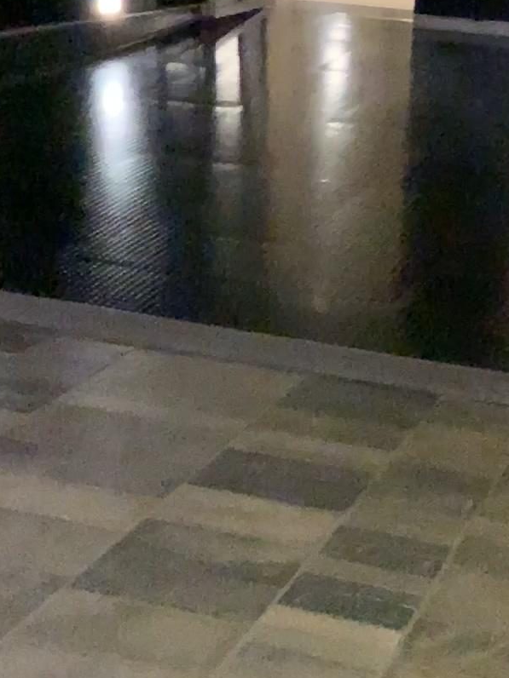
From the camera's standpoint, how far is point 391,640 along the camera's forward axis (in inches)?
111

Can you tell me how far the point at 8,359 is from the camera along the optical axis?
4499 mm

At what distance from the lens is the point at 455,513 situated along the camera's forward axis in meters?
3.46

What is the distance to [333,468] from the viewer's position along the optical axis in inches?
146

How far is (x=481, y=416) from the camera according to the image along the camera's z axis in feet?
13.5

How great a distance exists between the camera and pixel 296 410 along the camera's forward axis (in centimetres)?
412
